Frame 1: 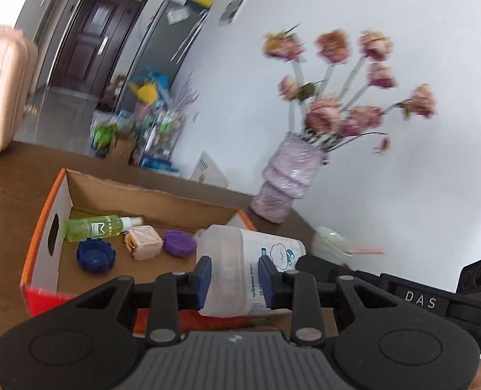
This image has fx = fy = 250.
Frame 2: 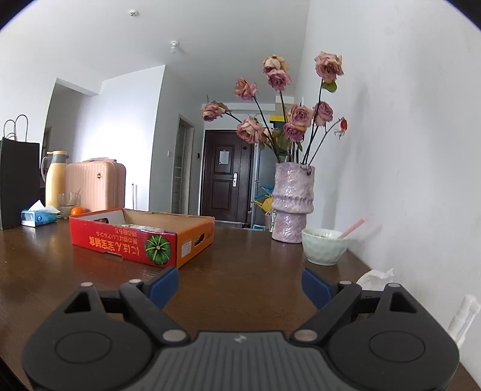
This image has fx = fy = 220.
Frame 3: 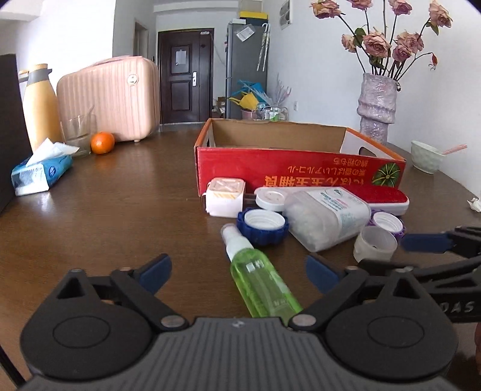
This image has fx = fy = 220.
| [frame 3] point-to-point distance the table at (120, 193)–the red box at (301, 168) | 26 cm |
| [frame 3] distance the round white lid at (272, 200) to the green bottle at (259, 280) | 12 cm |
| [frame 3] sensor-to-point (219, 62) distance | 402 cm |
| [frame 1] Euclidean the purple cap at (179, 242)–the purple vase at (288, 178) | 35 cm |
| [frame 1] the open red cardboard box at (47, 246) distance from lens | 21 cm |
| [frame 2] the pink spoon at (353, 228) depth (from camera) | 41 cm |
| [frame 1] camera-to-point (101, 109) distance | 325 cm |
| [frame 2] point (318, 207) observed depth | 123 cm |
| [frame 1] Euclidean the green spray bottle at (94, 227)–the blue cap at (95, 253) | 4 cm |
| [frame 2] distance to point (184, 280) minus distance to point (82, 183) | -41 cm |
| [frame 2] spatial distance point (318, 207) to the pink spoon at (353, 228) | 85 cm |
